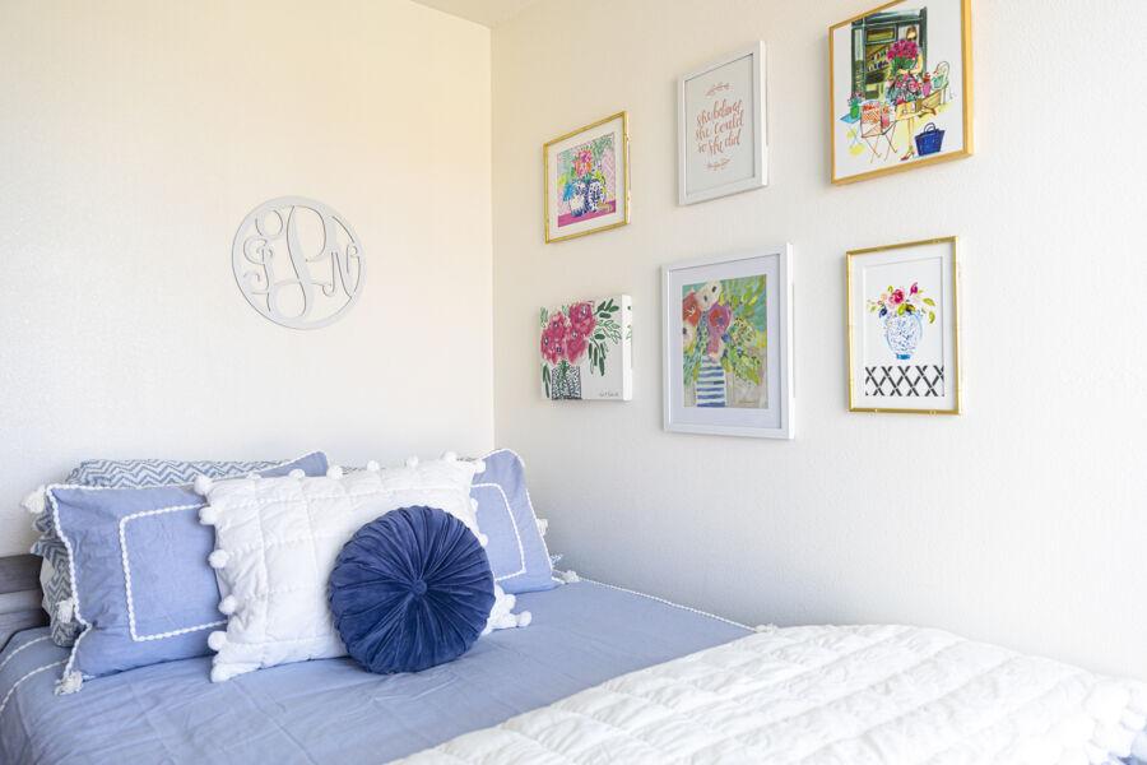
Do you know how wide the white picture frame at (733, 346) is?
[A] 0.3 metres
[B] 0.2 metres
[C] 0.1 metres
A
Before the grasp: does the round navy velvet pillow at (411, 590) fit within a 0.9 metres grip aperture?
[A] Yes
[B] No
A
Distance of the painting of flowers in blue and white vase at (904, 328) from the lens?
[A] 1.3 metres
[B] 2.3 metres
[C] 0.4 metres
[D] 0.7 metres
B
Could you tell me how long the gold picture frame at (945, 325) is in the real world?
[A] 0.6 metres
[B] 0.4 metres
B
